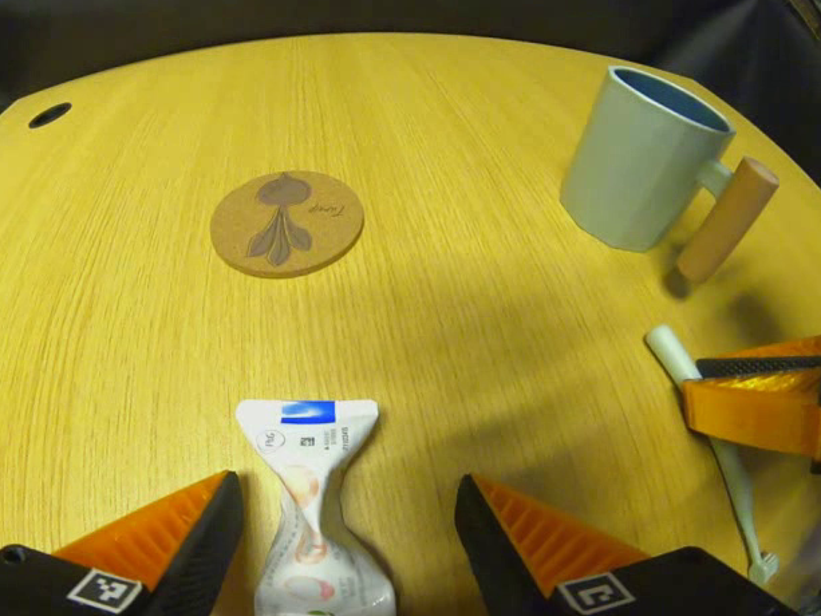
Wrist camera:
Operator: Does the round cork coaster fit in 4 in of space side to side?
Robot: yes
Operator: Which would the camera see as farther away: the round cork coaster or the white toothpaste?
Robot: the round cork coaster
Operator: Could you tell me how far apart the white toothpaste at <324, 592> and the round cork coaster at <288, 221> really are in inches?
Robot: 7.5 in
